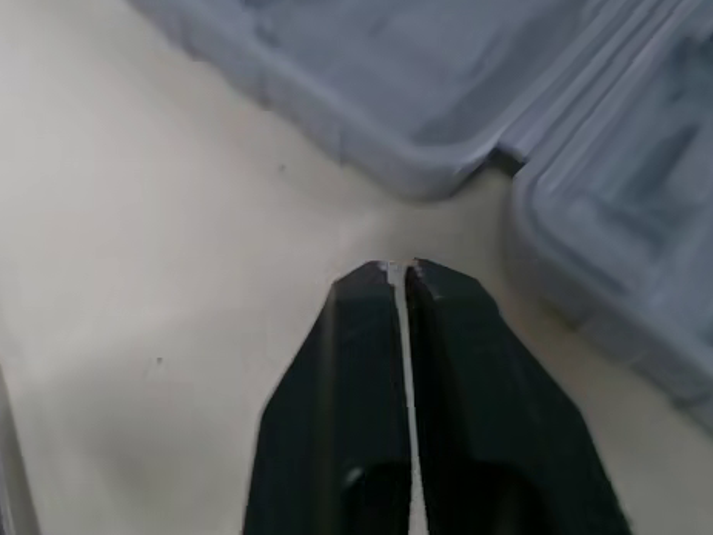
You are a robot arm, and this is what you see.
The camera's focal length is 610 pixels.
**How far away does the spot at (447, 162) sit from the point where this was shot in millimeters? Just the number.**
129

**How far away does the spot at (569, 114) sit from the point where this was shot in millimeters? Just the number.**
143

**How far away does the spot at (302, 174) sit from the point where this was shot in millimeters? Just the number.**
144

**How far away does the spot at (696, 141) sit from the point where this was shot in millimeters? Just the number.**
152

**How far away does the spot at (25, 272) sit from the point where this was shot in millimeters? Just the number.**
126

